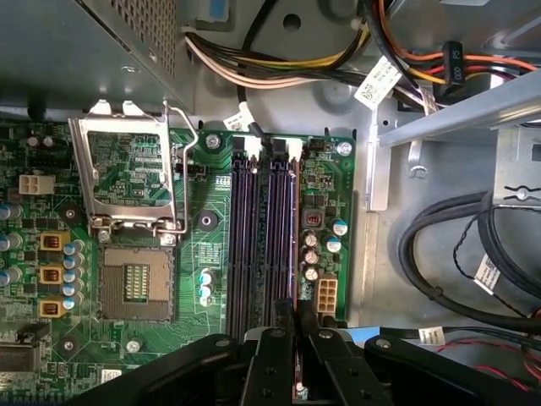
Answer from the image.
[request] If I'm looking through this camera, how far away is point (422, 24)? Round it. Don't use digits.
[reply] six inches
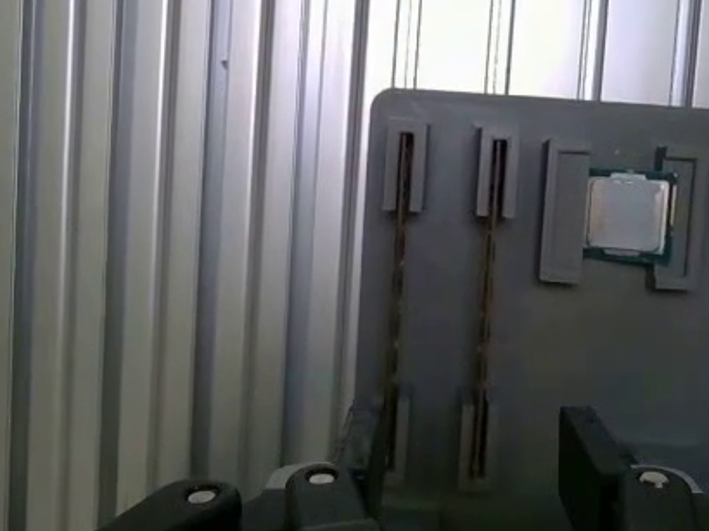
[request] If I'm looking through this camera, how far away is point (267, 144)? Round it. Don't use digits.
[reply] eleven inches
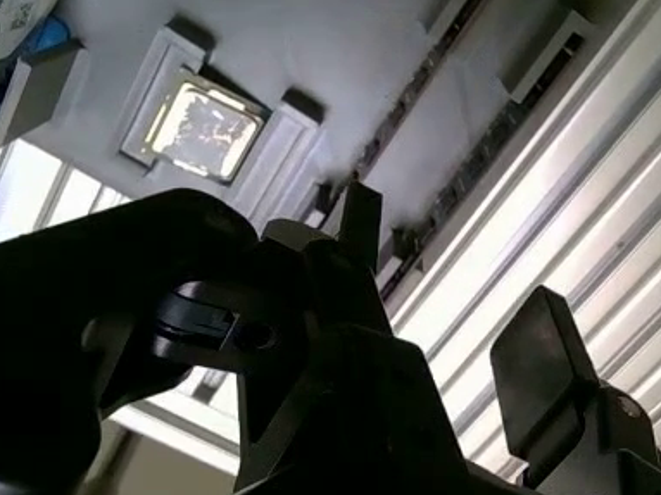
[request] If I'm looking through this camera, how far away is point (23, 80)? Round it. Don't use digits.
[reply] nine inches
